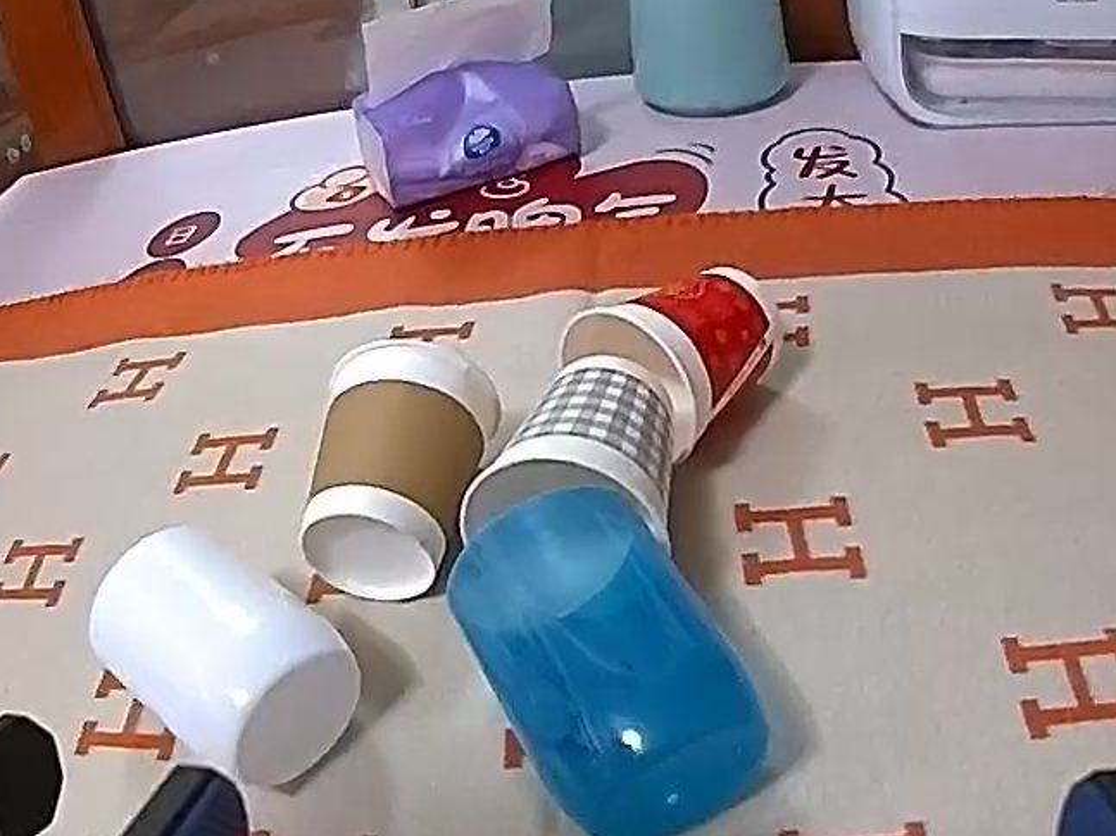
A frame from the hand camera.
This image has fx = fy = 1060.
Query: Which side edge, left or right, could the white cup at (213, 643) reach with the shorter sideways trip?
A. right
B. left
Result: B
Query: If the picture loses rows of pixels from its bottom, does the blue translucent cup at (633, 712) outlast the red cup at (701, 340)?
A. yes
B. no
Result: B
Query: Suppose a straight sweep across the picture passes the brown paper cup at (413, 418) and then the red cup at (701, 340). Does it end on the left or right side?
A. left
B. right
Result: B
Query: Which side of the white cup at (213, 643), left or right, should a spoon go if it must sit between the white cup at (213, 643) and the brown paper cup at (413, 418) in the picture?
A. left
B. right
Result: B
